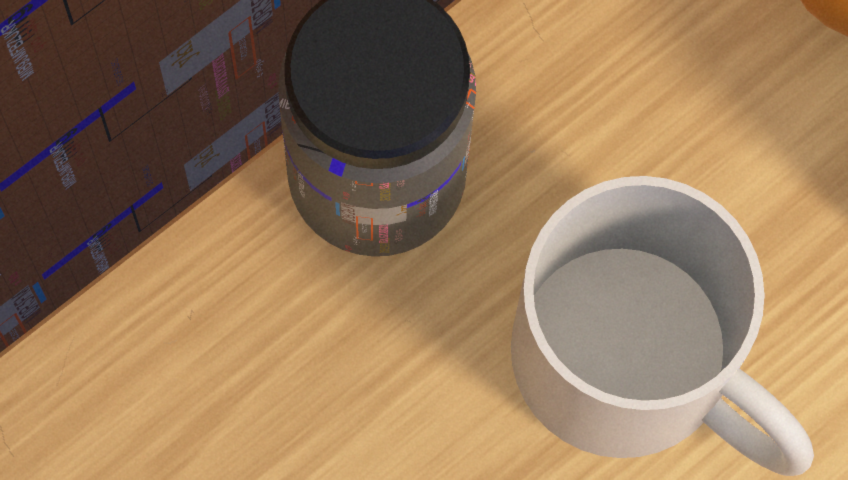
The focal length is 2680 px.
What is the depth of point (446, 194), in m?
0.885
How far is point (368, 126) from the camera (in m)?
0.819
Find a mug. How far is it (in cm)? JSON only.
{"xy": [647, 327], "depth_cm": 92.0}
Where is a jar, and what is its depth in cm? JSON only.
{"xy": [377, 122], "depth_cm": 82.0}
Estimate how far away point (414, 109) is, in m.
0.821
